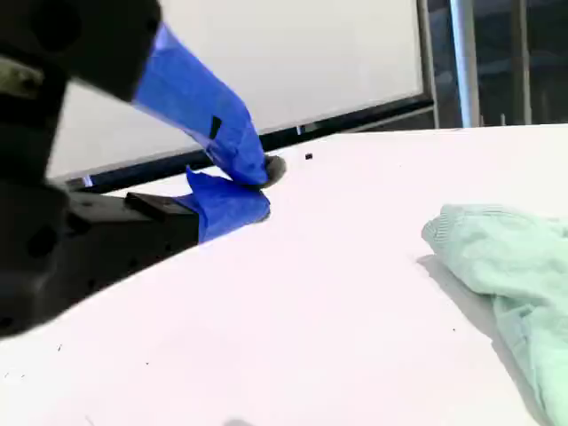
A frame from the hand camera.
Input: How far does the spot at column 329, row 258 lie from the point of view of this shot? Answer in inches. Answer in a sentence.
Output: The camera sees the spot at column 329, row 258 at a depth of 9.7 in.
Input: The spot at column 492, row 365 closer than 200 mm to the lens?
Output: yes
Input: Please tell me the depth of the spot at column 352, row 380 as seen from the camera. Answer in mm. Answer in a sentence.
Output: The spot at column 352, row 380 is at a depth of 139 mm.
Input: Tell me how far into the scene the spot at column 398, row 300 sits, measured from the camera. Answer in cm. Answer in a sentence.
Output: The spot at column 398, row 300 sits 18.2 cm from the camera.
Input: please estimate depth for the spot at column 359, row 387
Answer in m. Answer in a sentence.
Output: Along the camera's viewing axis, the spot at column 359, row 387 is 0.135 m out.
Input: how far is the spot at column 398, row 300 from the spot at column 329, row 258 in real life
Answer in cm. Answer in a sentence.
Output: Taking depth into account, the spot at column 329, row 258 and the spot at column 398, row 300 are 7.2 cm apart.
